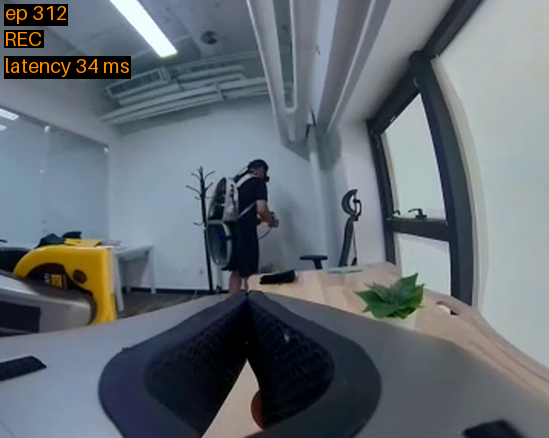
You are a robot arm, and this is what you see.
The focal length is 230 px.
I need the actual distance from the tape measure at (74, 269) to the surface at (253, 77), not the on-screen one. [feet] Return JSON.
{"result_ft": 10.6}
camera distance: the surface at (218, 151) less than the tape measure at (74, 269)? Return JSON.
{"result": false}
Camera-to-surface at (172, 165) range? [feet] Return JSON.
{"result_ft": 10.5}
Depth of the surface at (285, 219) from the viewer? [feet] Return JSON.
{"result_ft": 10.1}
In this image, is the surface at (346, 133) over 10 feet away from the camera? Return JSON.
{"result": false}
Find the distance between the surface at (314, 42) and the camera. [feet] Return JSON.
{"result_ft": 3.5}
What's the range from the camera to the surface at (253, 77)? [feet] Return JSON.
{"result_ft": 8.9}
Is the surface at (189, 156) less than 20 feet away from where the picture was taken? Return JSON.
{"result": true}
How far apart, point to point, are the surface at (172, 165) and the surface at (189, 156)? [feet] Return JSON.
{"result_ft": 1.0}
